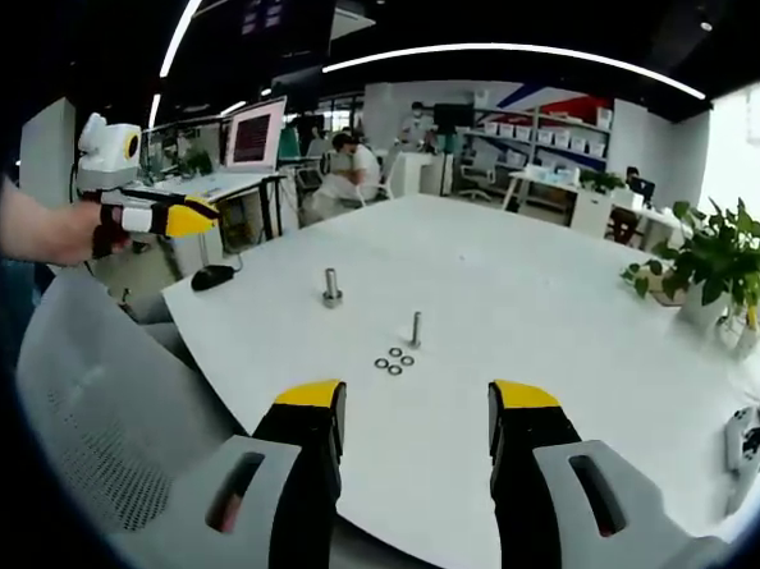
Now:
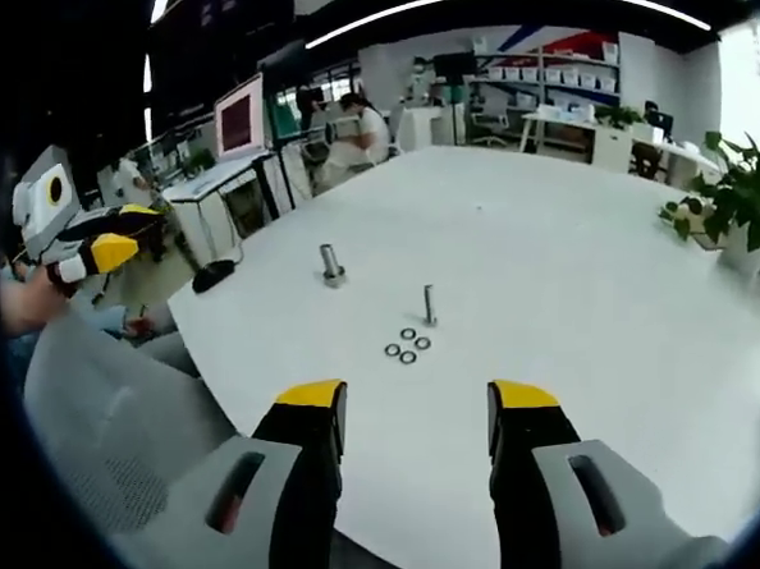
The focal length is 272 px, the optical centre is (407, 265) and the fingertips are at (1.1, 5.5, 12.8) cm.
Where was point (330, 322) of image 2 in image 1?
[327, 335]
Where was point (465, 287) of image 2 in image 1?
[446, 319]
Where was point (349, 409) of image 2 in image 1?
[347, 410]
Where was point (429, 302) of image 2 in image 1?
[416, 326]
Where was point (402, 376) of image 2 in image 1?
[391, 386]
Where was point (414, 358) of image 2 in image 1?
[400, 372]
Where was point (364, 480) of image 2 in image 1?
[362, 476]
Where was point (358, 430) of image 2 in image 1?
[354, 431]
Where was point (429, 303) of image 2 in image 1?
[416, 328]
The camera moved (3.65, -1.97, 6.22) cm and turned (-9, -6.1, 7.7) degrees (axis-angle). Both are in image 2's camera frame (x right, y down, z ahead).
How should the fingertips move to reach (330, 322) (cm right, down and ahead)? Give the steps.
Same point in image 1: (327, 335)
Lens distortion: small
Without the rotation = (327, 335) rotated by (9, 6.1, -7.7) degrees = (366, 297)
Disparity in x = 366 - 330 = 36 px
Pixels from centre = 366 - 407 = -41 px
Depth = (focal length * move right - pixels from centre * move ahead) / disparity = (272 * 3.65 - (-41) * 6.22) / 36 = (992.8 - (-255.02)) / 36 = 1247.82 / 36 = 34.7 cm
Right of the camera ≈ -10.3 cm
Down from the camera ≈ 7.7 cm
Offset = (right, down, depth) - fingertips = (-10.3, 7.7, 34.7) - (1.1, 5.5, 12.8) = (-11.4, 2.2, 21.9) cm
Would the fingertips close on that exact spot? no
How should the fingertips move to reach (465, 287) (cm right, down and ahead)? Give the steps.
Same point in image 1: (446, 319)
Lens distortion: too large to triangulate
Depth ≈ 36.3 cm
Right of the camera = (x - centre x) * depth / focal length = (465 - 407) * 36.3 / 272 = 7.7 cm
Down from the camera = (y - centre y) * depth / focal length = (287 - 265) * 36.3 / 272 = 2.9 cm
Offset = (right, down, depth) - fingertips = (7.7, 2.9, 36.3) - (1.1, 5.5, 12.8) = (6.6, -2.6, 23.5) cm
Would the fingertips close on that exact spot? no
